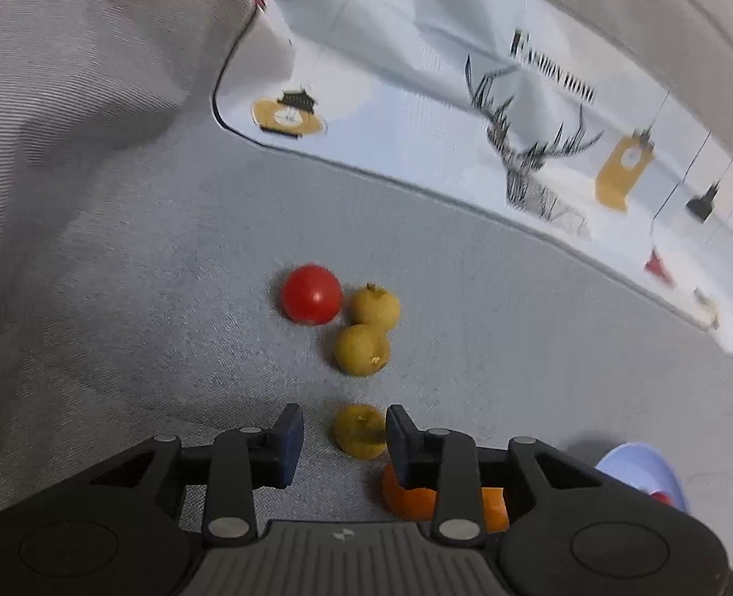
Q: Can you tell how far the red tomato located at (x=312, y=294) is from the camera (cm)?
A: 19.4 cm
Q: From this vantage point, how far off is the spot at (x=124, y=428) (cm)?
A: 14.4 cm
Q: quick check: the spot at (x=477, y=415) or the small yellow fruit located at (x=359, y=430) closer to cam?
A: The small yellow fruit located at (x=359, y=430)
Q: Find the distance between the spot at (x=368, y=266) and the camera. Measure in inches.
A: 9.7 in
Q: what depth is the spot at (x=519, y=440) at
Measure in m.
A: 0.093 m
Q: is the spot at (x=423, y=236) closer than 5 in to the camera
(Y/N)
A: N
